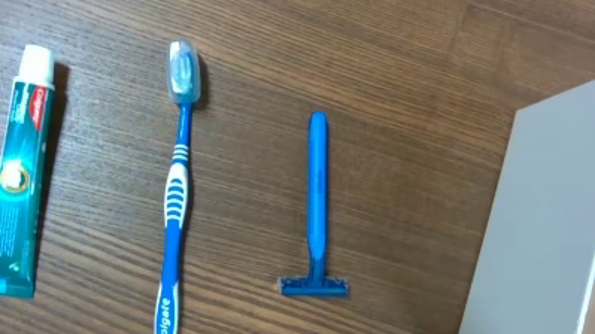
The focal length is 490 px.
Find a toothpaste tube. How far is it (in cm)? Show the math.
Position in the image: (3, 269)
Edge pixels: (0, 294), (24, 49)
Size in pixels = √((24 - 0)² + (294 - 49)²) = 246 px
Real size ≈ 14.1 cm
Depth = focal length · real size / size in pixels = 490 · 14.1 / 246 = 28.1 cm
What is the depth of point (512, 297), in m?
0.27
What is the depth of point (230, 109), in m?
0.30
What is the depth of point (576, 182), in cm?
24.2
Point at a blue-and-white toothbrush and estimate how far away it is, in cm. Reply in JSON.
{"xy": [182, 54], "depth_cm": 28.4}
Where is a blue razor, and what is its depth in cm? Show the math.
Position in the image: (315, 285)
Edge pixels: (314, 114), (314, 295)
Size in pixels = 295 - 114 = 181 px
Real size ≈ 11.1 cm
Depth = focal length · real size / size in pixels = 490 · 11.1 / 181 = 30.0 cm
